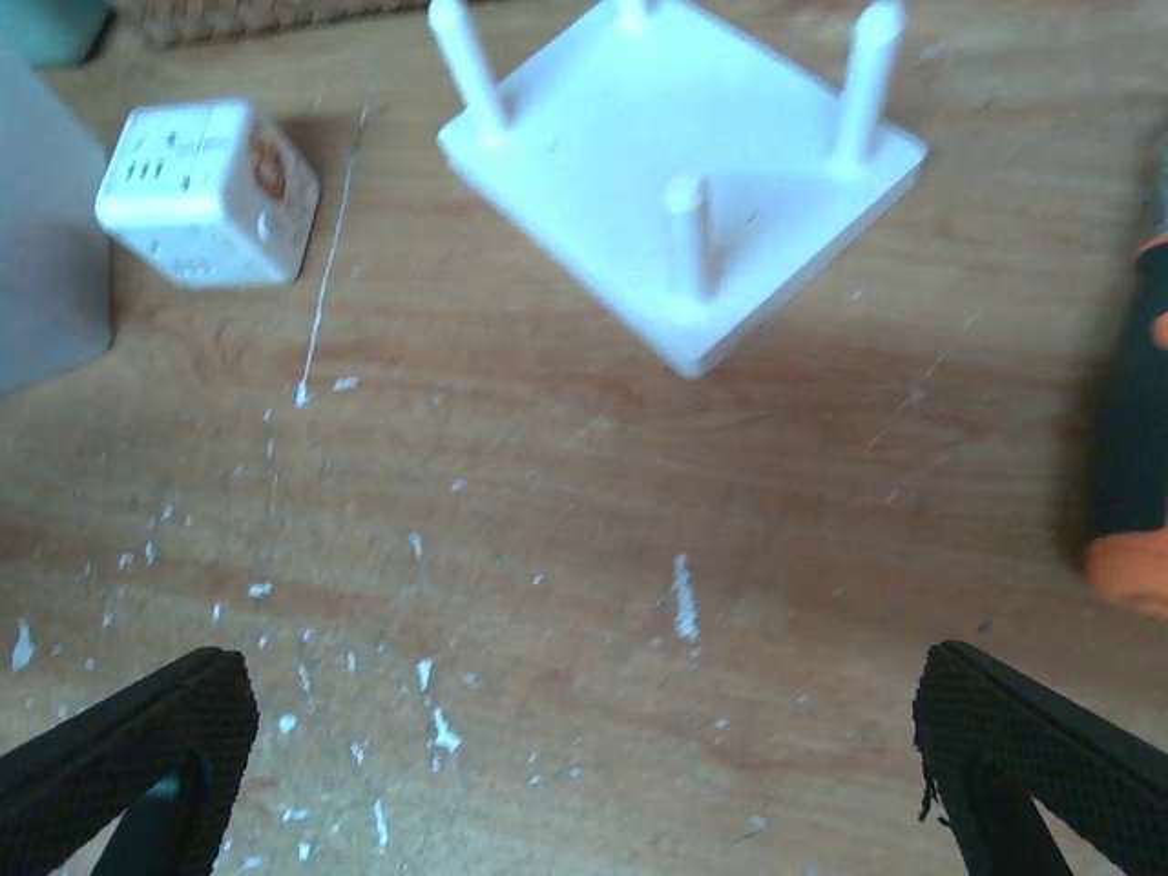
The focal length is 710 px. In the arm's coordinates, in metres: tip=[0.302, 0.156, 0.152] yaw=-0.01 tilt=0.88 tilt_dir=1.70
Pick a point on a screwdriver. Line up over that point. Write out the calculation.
Screwdriver: at (1128, 442)
Spot straight below the gripper: (664, 708)
Gap right in the picture ≈ 0.134 m
Gap up in the picture ≈ 0.067 m
Picture right, in the arm's axes = (cos(yaw), sin(yaw)) = (cos(-0.01), sin(-0.01)) = (1.000, -0.010)
Picture up, in the arm's axes = (-sin(yaw), cos(yaw)) = (0.010, 1.000)
Move = gap right * picture right + gap up * picture up = 0.134 * (1.000, -0.010) + 0.067 * (0.010, 1.000) = (0.135, 0.066) m
Target = tip + move = (0.302, 0.156) + (0.135, 0.066) = (0.437, 0.222) m
Length of the move = sqrt(0.135^2 + 0.066^2) = 0.150 m
Lined up already (within 0.02 m)? 0.150 >= 0.02, so no
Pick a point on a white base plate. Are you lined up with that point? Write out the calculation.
White base plate: at (617, 110)
Spot straight below the gripper: (664, 708)
Gap right in the picture ≈ -0.007 m
Gap up in the picture ≈ 0.229 m
Picture right, in the arm's axes = (cos(yaw), sin(yaw)) = (cos(-0.01), sin(-0.01)) = (1.000, -0.010)
Picture up, in the arm's axes = (-sin(yaw), cos(yaw)) = (0.010, 1.000)
Move = gap right * picture right + gap up * picture up = -0.007 * (1.000, -0.010) + 0.229 * (0.010, 1.000) = (-0.005, 0.229) m
Target = tip + move = (0.302, 0.156) + (-0.005, 0.229) = (0.297, 0.385) m
Length of the move = sqrt((-0.005)^2 + 0.229^2) = 0.229 m
Lined up (within 0.02 m)? 0.229 >= 0.02, so no
